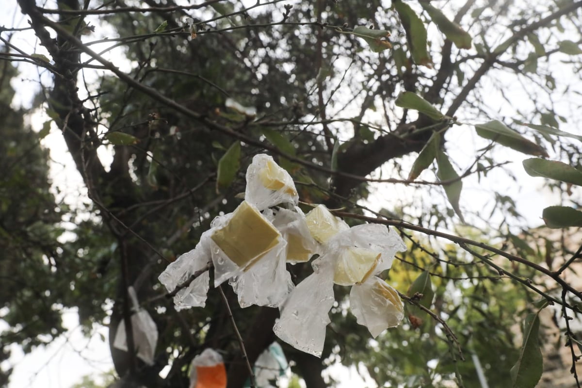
Taking its longest dimension, the green leaf at (509, 137) measures about 2 inches.
Measured point to point, the green leaf at (509, 137) and the plastic wrapper at (308, 312) are 7 inches apart.
From where the picture was taken, the plastic wrapper at (308, 312) is about 16 inches away.
